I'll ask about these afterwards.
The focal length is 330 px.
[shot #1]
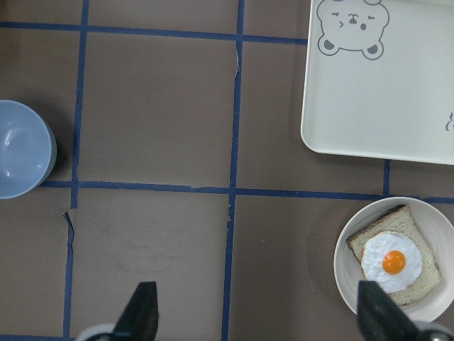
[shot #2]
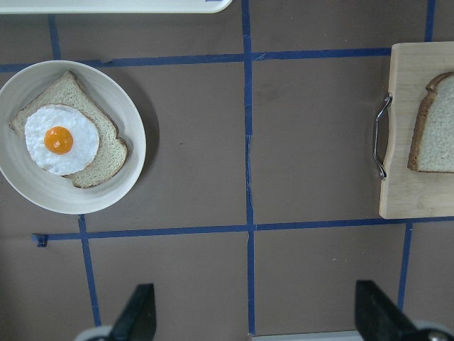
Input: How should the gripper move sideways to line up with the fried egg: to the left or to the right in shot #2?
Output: left
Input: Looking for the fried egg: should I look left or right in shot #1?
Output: right
